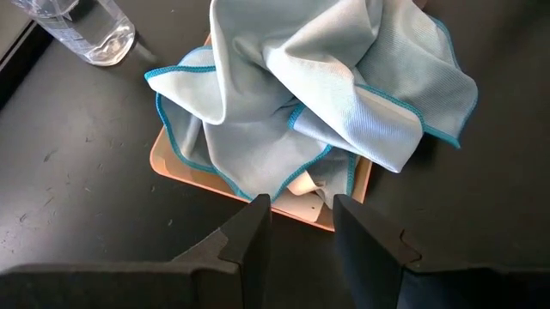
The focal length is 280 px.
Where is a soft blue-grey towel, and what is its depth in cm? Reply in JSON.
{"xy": [323, 81], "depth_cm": 17.7}
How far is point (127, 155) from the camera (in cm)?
32.2
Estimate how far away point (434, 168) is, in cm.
26.6
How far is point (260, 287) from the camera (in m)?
0.085
